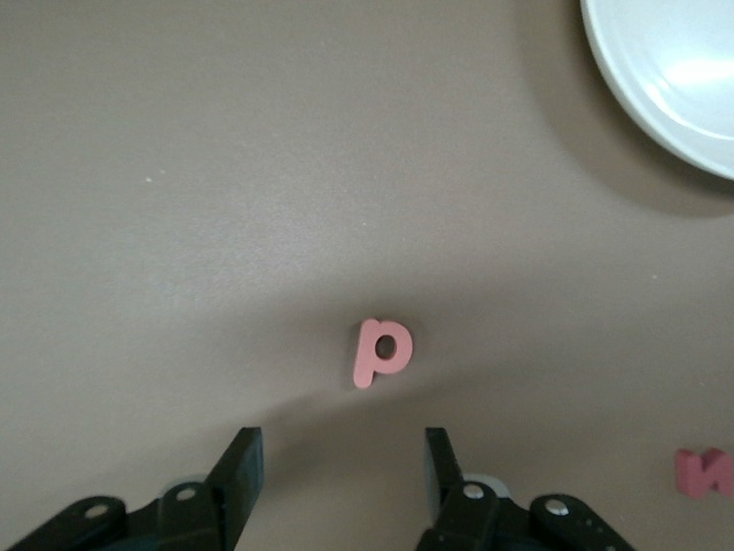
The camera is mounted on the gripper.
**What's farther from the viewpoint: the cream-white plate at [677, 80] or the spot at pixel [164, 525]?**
The cream-white plate at [677, 80]

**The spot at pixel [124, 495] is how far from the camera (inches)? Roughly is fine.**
8 in

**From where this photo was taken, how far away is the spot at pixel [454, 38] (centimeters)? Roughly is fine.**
22 cm

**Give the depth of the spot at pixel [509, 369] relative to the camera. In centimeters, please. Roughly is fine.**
23 cm

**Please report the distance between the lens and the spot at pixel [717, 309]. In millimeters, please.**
238 mm

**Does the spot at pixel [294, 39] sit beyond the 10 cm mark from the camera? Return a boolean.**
True

